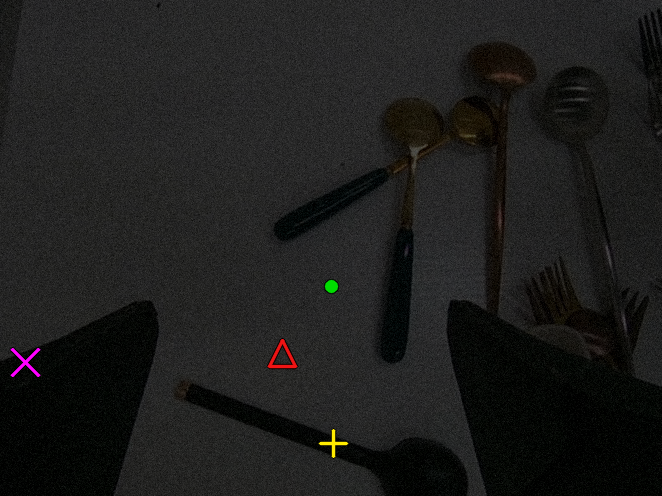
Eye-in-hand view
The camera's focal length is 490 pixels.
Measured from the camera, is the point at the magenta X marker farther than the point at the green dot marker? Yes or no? no
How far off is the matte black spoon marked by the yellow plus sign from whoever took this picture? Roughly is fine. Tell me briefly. Depth: 283 mm.
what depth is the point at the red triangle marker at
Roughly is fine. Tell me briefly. Roughly 298 mm.
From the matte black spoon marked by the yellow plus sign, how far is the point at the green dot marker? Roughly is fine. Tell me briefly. Looks like 93 mm.
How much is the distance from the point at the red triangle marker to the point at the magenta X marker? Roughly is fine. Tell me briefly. Best guess: 210 mm.
